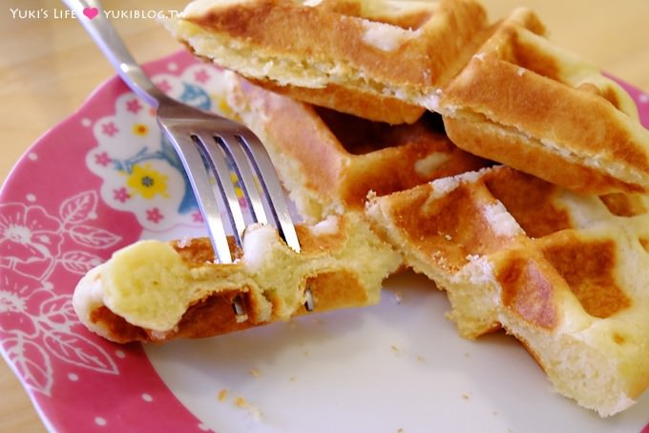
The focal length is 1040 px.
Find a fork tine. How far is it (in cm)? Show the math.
Position in the image: (202, 192)
Opposite edges: (164, 125), (228, 262)
Size in the image = sqrt((228 - 164)^2 + (262 - 125)^2) = 151 px
Actual size ≈ 3.3 cm
Depth = focal length * actual size / size in the image = 1040 * 3.3 / 151 = 22.7 cm
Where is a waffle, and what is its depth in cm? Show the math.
Position in the image: (213, 290)
Opposite edges: (73, 304), (399, 255)
Size in the image = sqrt((399 - 73)^2 + (304 - 255)^2) = 330 px
Actual size ≈ 6.8 cm
Depth = focal length * actual size / size in the image = 1040 * 6.8 / 330 = 21.4 cm
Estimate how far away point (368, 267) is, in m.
0.229
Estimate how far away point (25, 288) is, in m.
0.220
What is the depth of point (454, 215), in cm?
23.8
